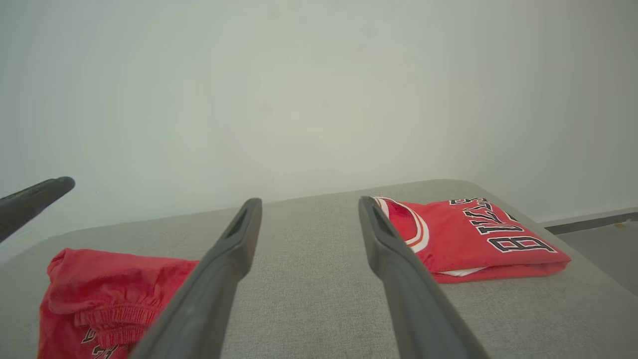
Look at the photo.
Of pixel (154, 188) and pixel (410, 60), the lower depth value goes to pixel (410, 60).
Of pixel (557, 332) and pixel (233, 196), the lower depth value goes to pixel (557, 332).
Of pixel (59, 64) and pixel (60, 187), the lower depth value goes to pixel (60, 187).
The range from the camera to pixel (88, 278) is 24 cm.
